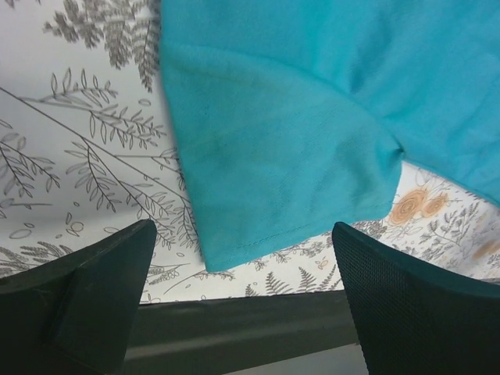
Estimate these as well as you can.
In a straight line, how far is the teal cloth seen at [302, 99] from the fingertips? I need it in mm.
71 millimeters

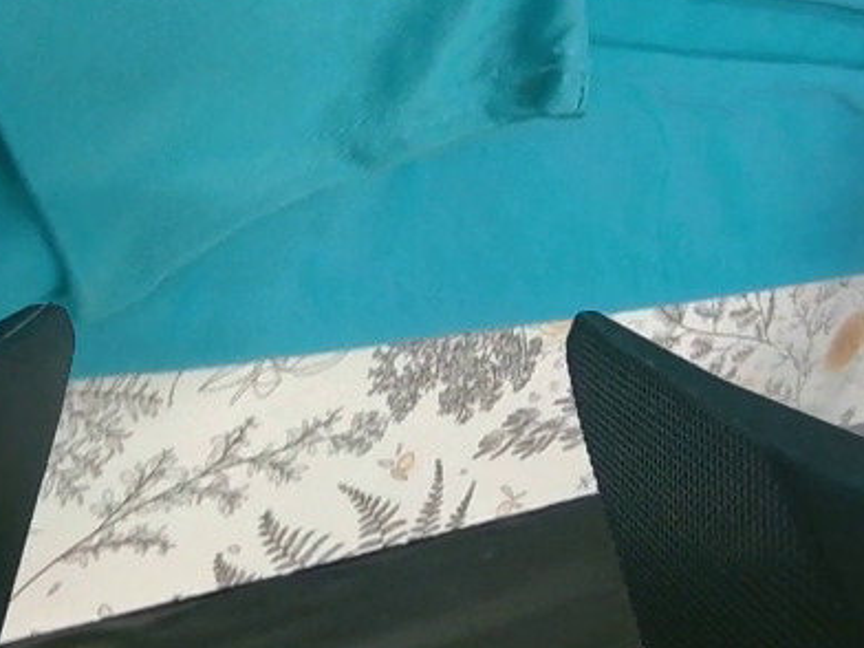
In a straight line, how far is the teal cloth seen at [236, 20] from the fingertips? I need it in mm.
79 millimeters

